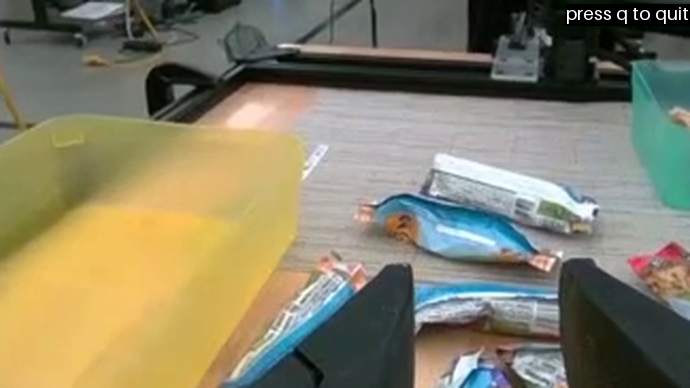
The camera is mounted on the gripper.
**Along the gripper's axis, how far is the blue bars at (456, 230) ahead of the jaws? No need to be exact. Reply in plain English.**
Along the gripper's pointing direction, the blue bars at (456, 230) lie ahead of the fingertips by 296 millimeters.

